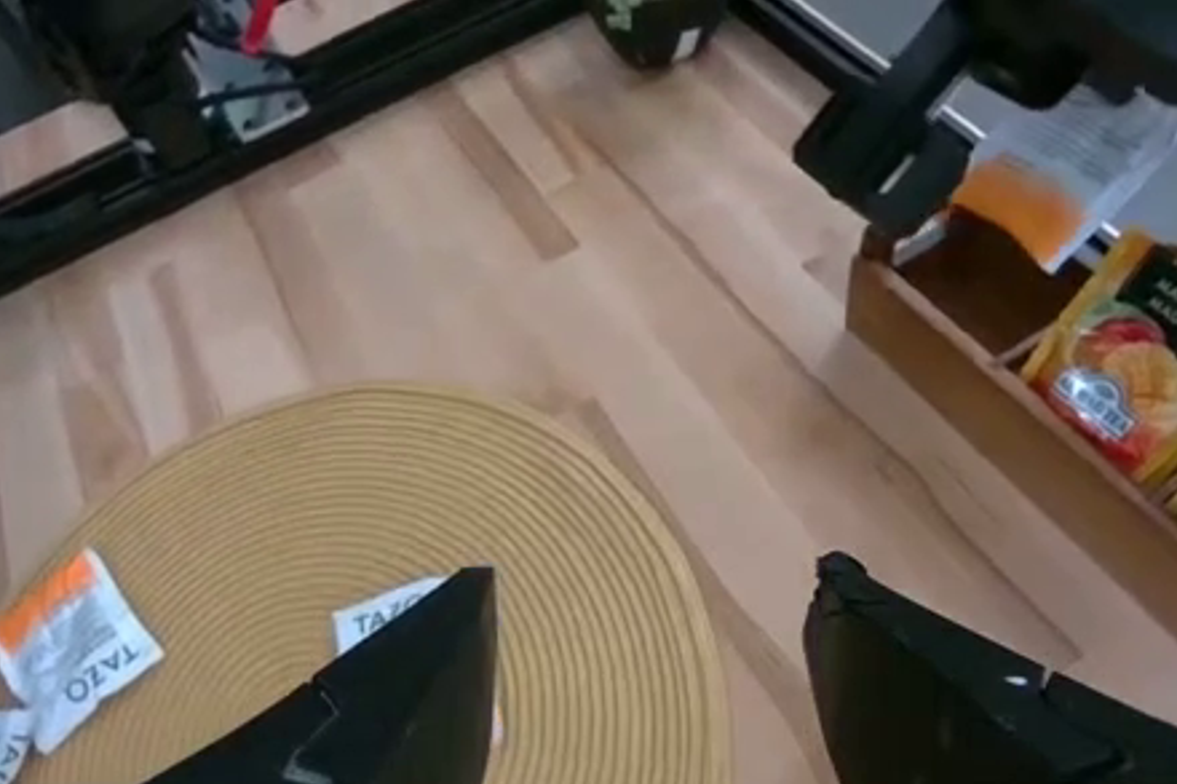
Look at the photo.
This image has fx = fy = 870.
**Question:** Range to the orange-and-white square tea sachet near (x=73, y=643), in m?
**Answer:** 0.41 m.

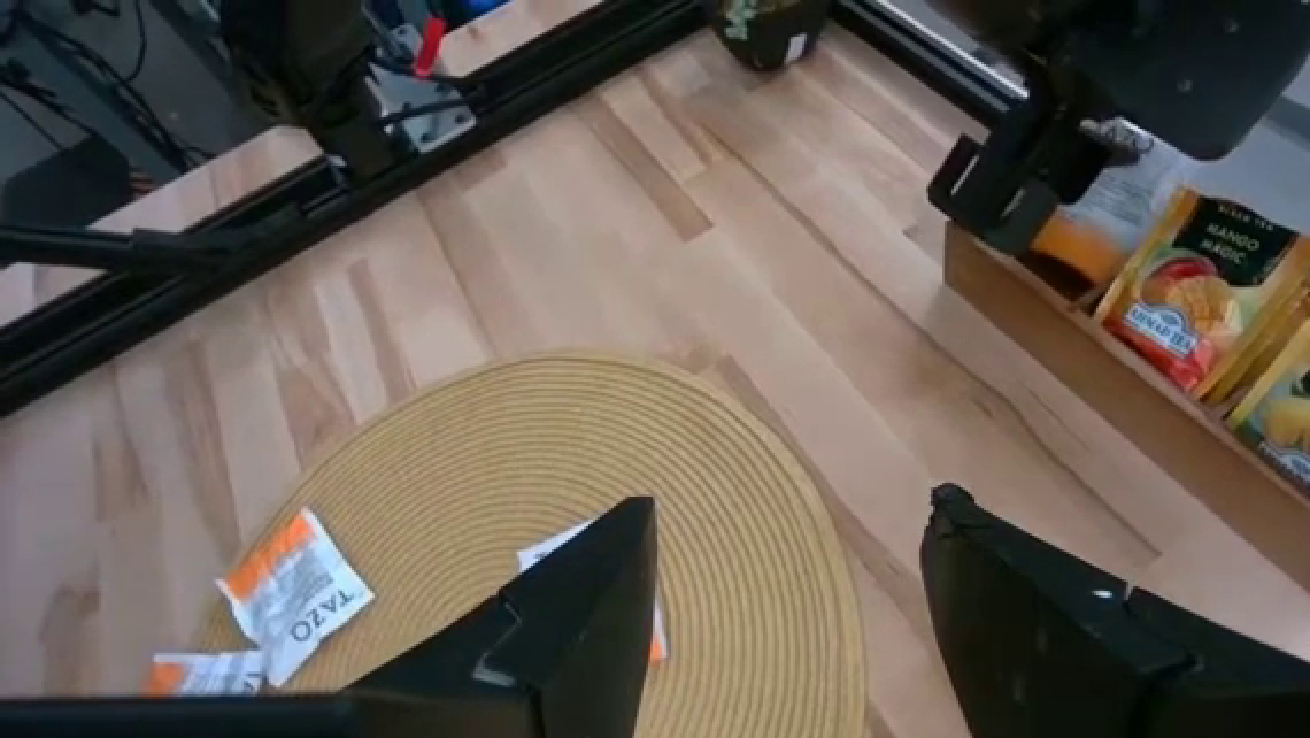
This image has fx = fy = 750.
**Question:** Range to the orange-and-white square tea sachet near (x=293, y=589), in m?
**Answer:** 0.41 m.

